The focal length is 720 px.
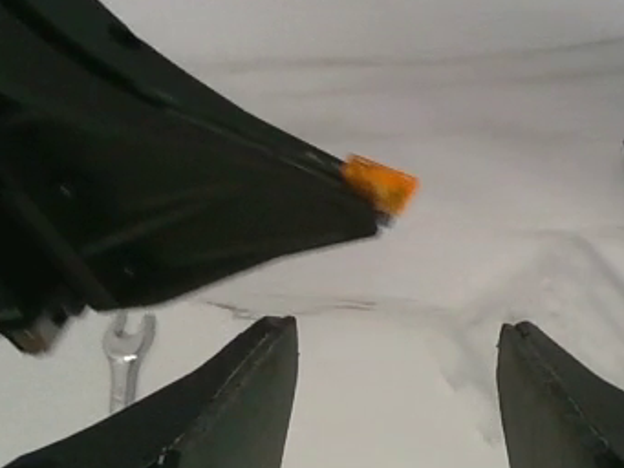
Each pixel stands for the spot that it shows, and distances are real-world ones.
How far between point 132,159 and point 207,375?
9.4 cm

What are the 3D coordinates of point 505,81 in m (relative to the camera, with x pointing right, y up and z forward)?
(0.121, 0.095, 0.439)

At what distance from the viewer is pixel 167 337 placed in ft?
1.554

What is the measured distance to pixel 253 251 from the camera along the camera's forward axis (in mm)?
205

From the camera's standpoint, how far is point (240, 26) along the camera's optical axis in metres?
0.575

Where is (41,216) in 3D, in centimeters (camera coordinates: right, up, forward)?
(-6.8, 0.4, 19.4)

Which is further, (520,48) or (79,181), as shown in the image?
(520,48)

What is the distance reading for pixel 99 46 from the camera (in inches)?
7.50

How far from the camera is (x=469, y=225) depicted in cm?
40.8

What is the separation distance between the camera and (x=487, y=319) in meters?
0.378

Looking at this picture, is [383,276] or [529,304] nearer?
[529,304]

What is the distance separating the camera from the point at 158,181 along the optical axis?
0.633 feet

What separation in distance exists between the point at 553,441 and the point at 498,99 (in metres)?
0.370

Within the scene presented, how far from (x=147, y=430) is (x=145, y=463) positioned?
0.013 meters

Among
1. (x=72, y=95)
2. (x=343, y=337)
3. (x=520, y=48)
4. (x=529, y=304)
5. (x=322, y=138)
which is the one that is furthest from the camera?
(x=322, y=138)

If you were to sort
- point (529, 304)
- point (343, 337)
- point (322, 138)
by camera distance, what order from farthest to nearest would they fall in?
point (322, 138) > point (343, 337) > point (529, 304)

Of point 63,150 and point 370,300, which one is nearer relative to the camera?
point 63,150

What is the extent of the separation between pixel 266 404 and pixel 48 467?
4.7 centimetres

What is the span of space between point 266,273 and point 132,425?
0.370 m

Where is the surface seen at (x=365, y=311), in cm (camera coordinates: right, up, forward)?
(3.1, -4.5, 41.5)

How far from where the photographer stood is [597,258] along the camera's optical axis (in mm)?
365

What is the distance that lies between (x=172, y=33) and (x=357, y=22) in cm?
17.1

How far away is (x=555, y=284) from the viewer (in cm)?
36.9
